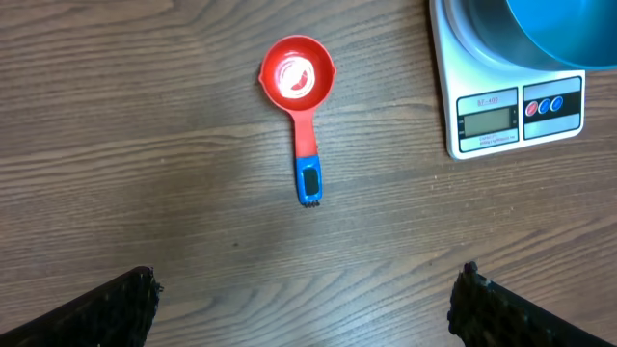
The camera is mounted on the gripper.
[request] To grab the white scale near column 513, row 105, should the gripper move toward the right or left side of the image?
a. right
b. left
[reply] a
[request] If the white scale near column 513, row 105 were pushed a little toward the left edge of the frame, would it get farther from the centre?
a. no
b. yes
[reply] a
